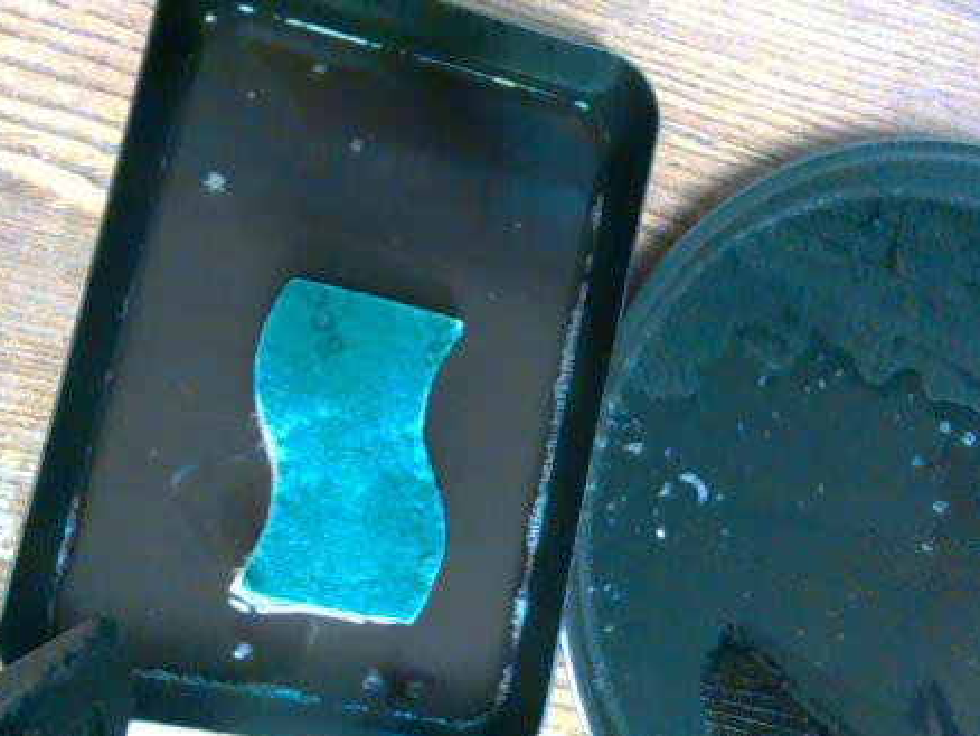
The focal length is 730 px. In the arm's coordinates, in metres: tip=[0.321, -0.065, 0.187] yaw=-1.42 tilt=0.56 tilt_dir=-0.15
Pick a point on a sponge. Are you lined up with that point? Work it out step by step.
Sponge: pixel (347, 450)
Spot straight below the gripper: (334, 530)
Error right in the picture ≈ 0.004 m
Error up in the picture ≈ 0.029 m
Picture right, in the arm's axes = (cos(yaw), sin(yaw)) = (cos(-1.42), sin(-1.42)) = (0.150, -0.989)
Picture up, in the arm's axes = (-sin(yaw), cos(yaw)) = (0.989, 0.150)
Move = error right · picture right + error up · picture up = 0.004 · (0.150, -0.989) + 0.029 · (0.989, 0.150) = (0.029, 0.000) m
Goal = tip + move = (0.321, -0.065) + (0.029, 0.000) = (0.350, -0.065) m
Distance to move = √(0.029² + 0.000²) = 0.029 m
Lined up (within 0.02 m)? 0.029 ≥ 0.02, so no
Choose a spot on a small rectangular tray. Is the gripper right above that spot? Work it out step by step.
Small rectangular tray: pixel (97, 336)
Spot straight below the gripper: (334, 530)
Error right in the picture ≈ -0.086 m
Error up in the picture ≈ 0.069 m
Picture right, in the arm's axes = (cos(yaw), sin(yaw)) = (cos(-1.42), sin(-1.42)) = (0.150, -0.989)
Picture up, in the arm's axes = (-sin(yaw), cos(yaw)) = (0.989, 0.150)
Move = error right · picture right + error up · picture up = -0.086 · (0.150, -0.989) + 0.069 · (0.989, 0.150) = (0.055, 0.095) m
Goal = tip + move = (0.321, -0.065) + (0.055, 0.095) = (0.376, 0.030) m
Distance to move = √(0.055² + 0.095²) = 0.110 m
Lined up (within 0.02 m)? 0.110 ≥ 0.02, so no
